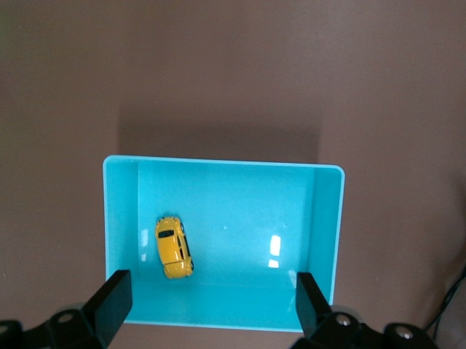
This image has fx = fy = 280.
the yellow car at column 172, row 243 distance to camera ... 451 millimeters
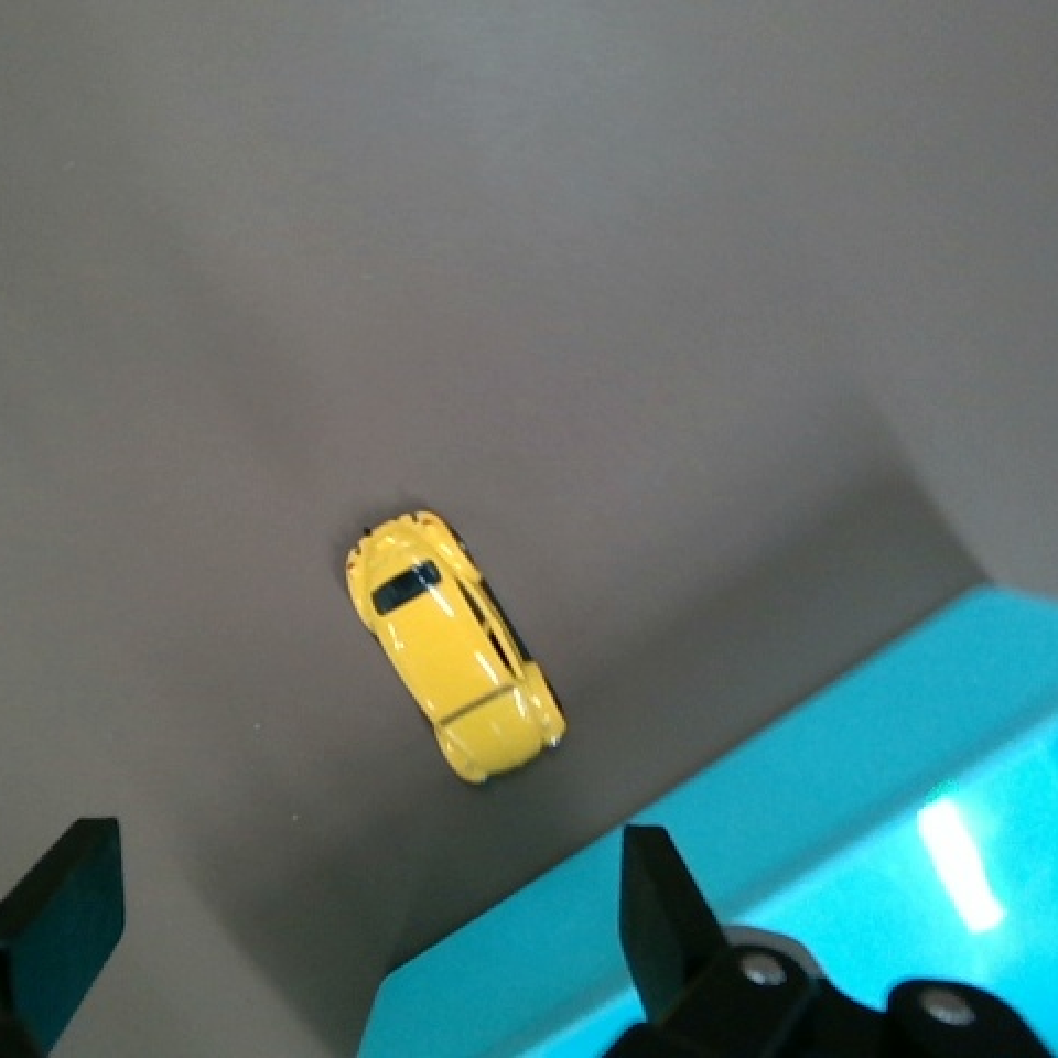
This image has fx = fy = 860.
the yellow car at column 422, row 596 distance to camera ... 300 millimeters
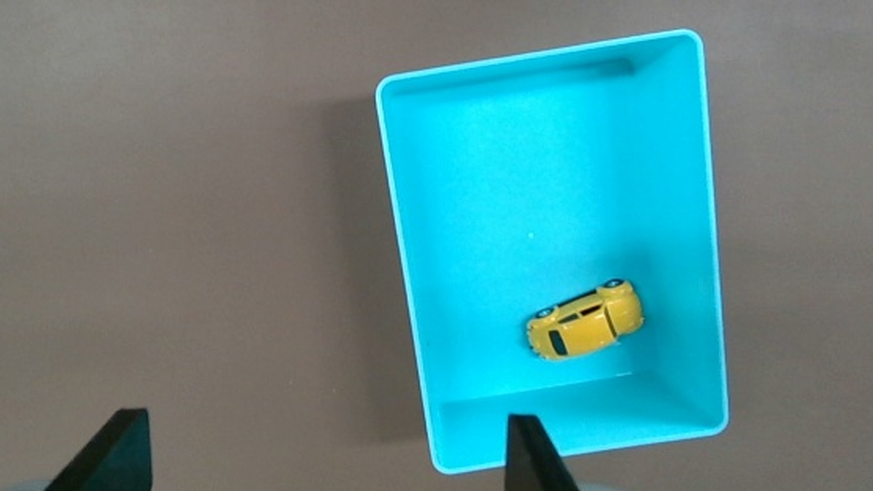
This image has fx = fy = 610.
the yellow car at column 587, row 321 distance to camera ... 539 millimeters
